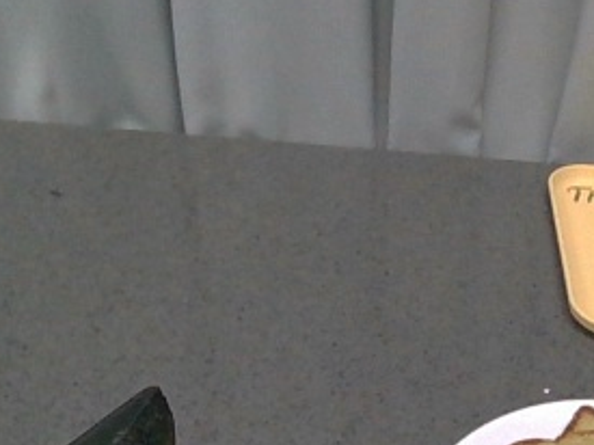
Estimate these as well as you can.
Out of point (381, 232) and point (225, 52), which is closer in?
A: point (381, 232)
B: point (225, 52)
A

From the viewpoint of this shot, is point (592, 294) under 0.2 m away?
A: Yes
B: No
B

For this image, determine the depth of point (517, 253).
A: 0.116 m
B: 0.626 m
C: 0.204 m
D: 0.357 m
B

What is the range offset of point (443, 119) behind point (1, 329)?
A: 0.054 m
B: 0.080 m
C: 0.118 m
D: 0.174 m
D

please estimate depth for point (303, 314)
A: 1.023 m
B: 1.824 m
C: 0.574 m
C

